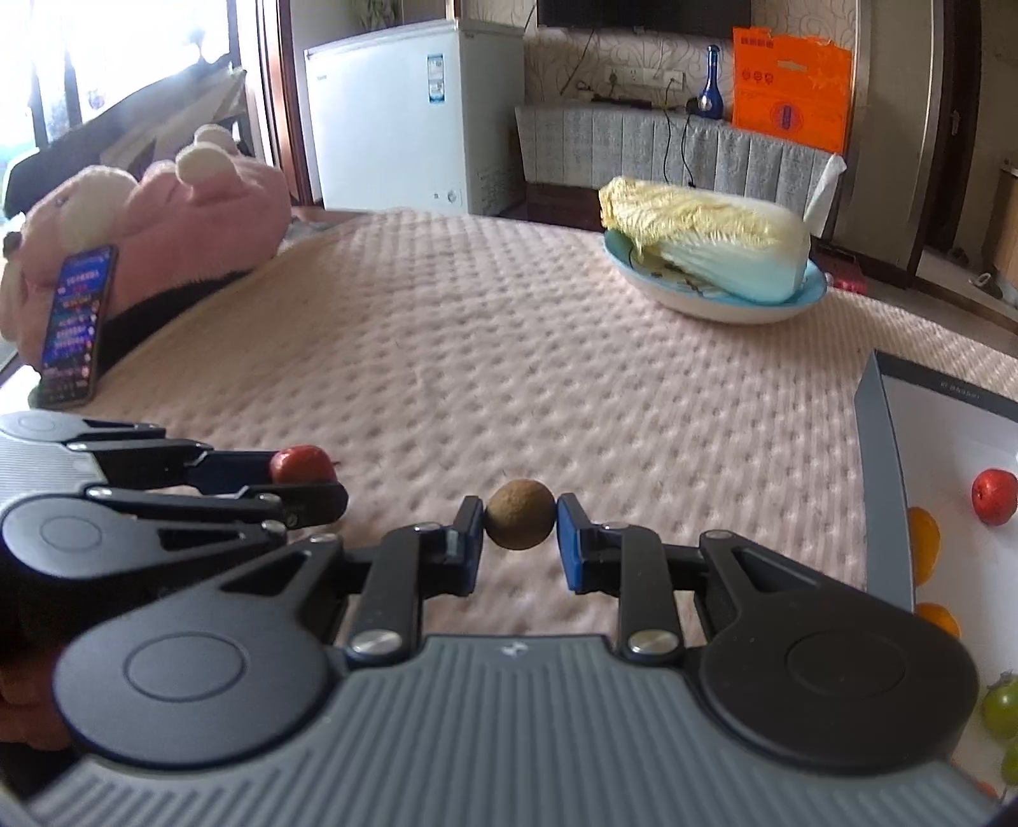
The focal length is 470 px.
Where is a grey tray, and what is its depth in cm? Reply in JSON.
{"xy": [881, 483], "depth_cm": 18.0}
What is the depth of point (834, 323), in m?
0.35
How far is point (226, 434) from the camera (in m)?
0.25
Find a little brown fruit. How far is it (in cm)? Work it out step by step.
Position in the image: (518, 522)
Edges: (520, 479), (520, 550)
Apparent span = 550 - 479 = 71 px
Physical span ≈ 2.2 cm
Distance = focal length × physical span / apparent span = 470 × 2.2 / 71 = 14.6 cm
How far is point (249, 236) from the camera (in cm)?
40.1
